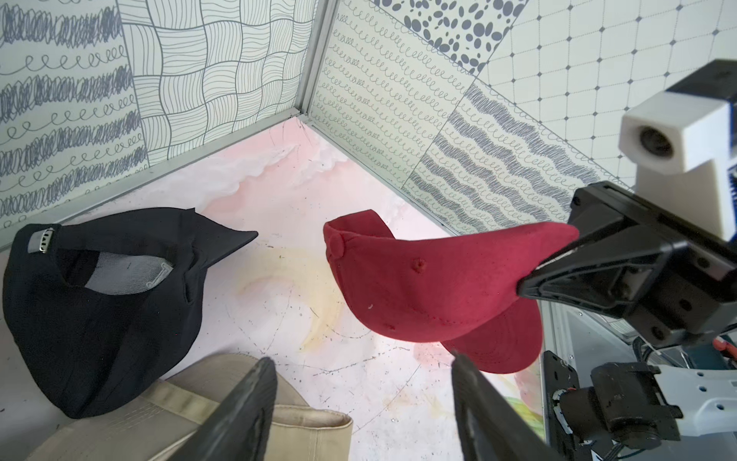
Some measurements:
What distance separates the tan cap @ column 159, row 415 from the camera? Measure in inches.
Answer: 9.0 inches.
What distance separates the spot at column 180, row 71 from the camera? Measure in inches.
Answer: 14.5 inches.
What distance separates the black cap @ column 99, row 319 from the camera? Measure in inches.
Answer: 9.2 inches.
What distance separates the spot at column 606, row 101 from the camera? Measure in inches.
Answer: 17.5 inches.
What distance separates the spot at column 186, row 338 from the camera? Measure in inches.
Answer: 9.9 inches.
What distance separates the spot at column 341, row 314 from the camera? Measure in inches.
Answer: 15.2 inches.
